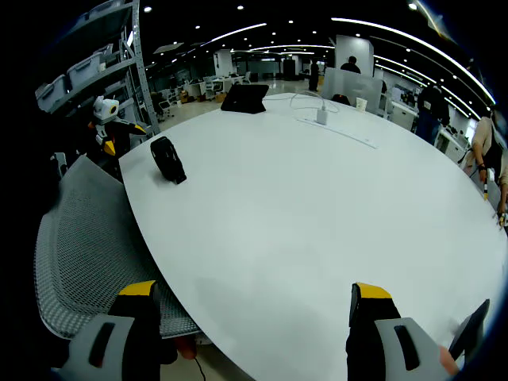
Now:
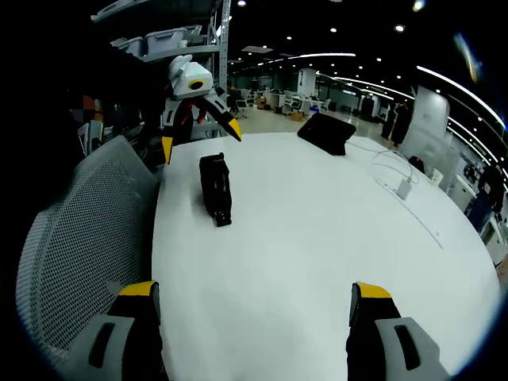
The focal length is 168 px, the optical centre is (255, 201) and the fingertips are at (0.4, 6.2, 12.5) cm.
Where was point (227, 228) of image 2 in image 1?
[185, 183]
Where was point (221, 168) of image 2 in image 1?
[167, 143]
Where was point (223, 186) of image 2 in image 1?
[172, 155]
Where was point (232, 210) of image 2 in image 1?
[184, 168]
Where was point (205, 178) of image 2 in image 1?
[157, 155]
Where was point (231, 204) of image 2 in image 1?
[182, 165]
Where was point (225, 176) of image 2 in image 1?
[171, 147]
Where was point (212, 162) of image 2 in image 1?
[158, 142]
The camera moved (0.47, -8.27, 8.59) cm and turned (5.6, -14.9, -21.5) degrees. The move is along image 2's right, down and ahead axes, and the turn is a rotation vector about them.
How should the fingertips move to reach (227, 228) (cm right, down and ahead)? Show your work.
In image 1: (185, 183)
Lens distortion: too large to triangulate
Estimated depth ≈ 26.1 cm
Right of the camera ≈ -4.4 cm
Down from the camera ≈ 4.4 cm
From the fingertips = (right, down, depth) − fingertips = (-4.4, 4.4, 26.1) − (0.4, 6.2, 12.5) = (-4.8, -1.8, 13.6) cm
Would closing now pinch that exact spot? no
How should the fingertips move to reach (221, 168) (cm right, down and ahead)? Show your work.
In image 1: (167, 143)
Lens distortion: too large to triangulate
Estimated depth ≈ 27.7 cm
Right of the camera = (x − centre x) × depth ÷ focal length = (221 − 255) × 27.7 ÷ 168 = -5.6 cm
Down from the camera = (y − centre y) × depth ÷ focal length = (168 − 201) × 27.7 ÷ 168 = -5.4 cm
From the fingertips = (right, down, depth) − fingertips = (-5.6, -5.4, 27.7) − (0.4, 6.2, 12.5) = (-6.0, -11.6, 15.2) cm
Would closing now pinch that exact spot? no
